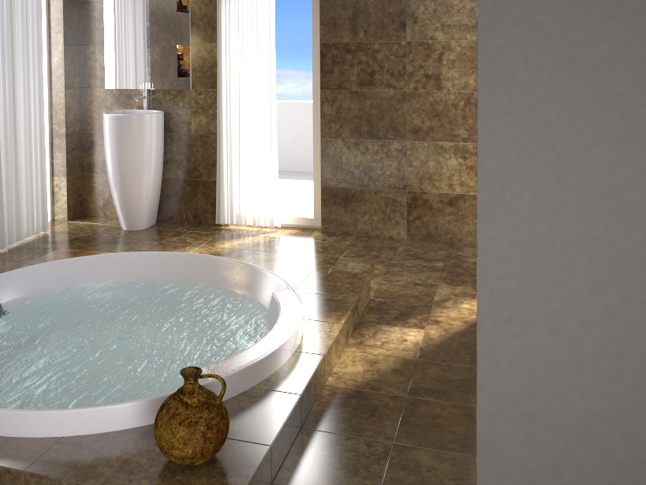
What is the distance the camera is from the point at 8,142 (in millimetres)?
4651

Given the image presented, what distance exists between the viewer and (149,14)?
16.7 feet

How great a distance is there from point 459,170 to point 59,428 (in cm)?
322

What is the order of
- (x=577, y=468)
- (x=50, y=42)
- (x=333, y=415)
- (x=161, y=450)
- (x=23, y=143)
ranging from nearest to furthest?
(x=577, y=468) → (x=161, y=450) → (x=333, y=415) → (x=23, y=143) → (x=50, y=42)

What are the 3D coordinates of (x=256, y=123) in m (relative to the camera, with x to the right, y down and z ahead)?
(-0.50, -0.88, 5.08)

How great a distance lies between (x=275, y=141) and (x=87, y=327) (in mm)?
2231

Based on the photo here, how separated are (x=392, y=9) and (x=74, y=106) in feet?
8.89

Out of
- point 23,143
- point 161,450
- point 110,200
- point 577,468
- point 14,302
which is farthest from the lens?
point 110,200

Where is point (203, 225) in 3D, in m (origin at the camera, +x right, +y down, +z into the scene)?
(-0.94, -0.13, 5.43)

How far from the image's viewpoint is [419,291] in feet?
13.4

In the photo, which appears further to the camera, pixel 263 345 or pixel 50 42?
pixel 50 42

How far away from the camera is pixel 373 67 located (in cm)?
478

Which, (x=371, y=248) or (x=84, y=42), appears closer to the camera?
(x=371, y=248)

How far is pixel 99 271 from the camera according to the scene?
13.0 ft

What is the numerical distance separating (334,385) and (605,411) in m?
2.01

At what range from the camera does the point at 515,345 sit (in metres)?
1.09

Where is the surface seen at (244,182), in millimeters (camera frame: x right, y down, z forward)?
(-601, -449, 5228)

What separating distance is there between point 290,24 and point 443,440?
1799 cm

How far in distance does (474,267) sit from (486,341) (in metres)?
3.45

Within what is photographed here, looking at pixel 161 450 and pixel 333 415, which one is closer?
pixel 161 450

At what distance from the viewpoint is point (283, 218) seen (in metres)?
5.39

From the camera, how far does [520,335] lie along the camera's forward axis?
1.08 metres

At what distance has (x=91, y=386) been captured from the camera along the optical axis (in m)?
2.82
